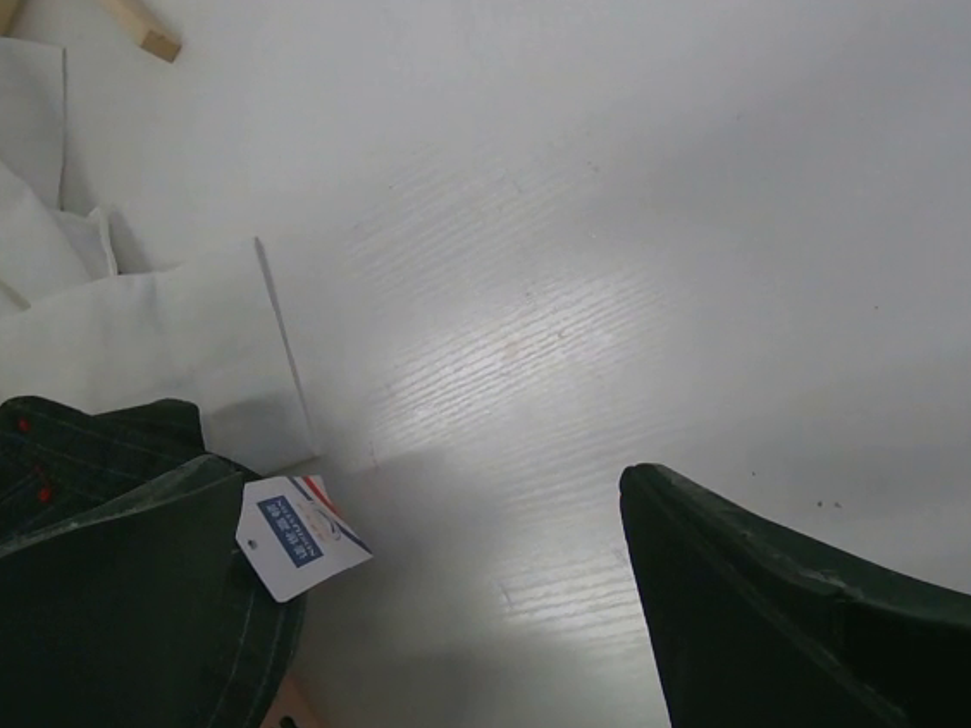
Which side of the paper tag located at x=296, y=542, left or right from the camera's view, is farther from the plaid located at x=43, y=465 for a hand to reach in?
right
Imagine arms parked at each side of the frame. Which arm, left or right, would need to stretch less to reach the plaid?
left
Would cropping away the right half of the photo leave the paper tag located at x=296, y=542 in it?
yes
